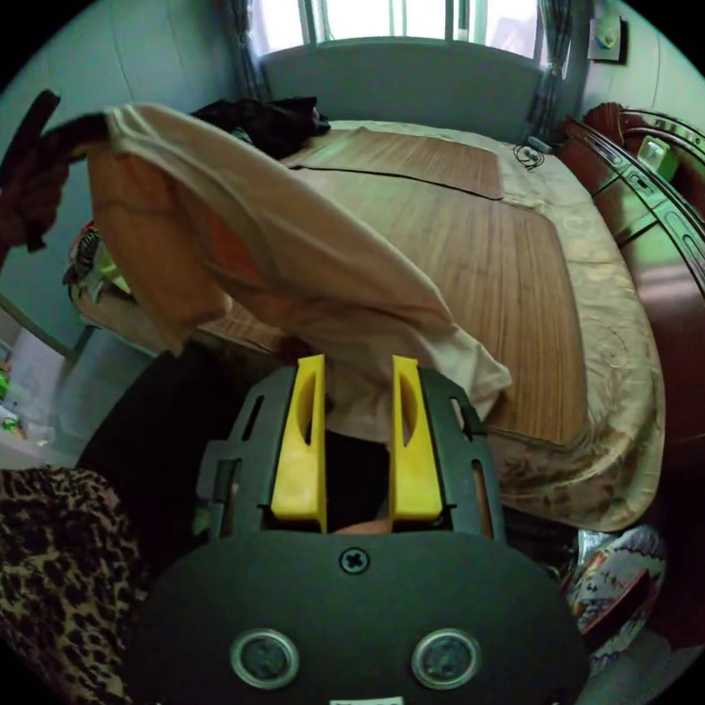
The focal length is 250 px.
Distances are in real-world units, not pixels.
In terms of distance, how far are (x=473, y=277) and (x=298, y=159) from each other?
0.90 m

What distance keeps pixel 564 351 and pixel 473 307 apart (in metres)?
0.20

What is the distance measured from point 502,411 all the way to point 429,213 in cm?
52.0

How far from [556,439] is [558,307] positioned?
0.29 metres

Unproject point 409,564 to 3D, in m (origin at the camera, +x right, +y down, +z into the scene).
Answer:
(0.012, 0.045, 0.041)

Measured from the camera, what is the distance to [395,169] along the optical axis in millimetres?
730

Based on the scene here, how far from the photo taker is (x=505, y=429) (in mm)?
305

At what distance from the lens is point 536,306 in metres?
0.42

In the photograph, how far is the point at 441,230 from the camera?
54.2 cm

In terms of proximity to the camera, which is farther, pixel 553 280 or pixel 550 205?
pixel 550 205

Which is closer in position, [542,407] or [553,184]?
[542,407]

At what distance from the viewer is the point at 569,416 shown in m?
0.30

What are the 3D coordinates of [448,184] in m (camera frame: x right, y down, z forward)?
(0.298, -0.540, 0.665)

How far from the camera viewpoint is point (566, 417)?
11.77 inches

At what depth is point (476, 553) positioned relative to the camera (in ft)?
0.13

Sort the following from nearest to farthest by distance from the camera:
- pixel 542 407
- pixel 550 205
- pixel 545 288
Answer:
pixel 542 407 < pixel 545 288 < pixel 550 205

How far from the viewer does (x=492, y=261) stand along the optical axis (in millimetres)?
483

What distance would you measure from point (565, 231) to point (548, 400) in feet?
2.01

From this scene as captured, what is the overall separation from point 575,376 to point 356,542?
0.49 metres

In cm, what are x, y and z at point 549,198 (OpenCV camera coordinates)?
(72.3, -59.1, 65.2)

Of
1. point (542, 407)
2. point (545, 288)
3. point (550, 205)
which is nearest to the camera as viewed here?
point (542, 407)

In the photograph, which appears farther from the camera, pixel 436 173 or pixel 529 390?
pixel 436 173

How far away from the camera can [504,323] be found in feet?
1.31
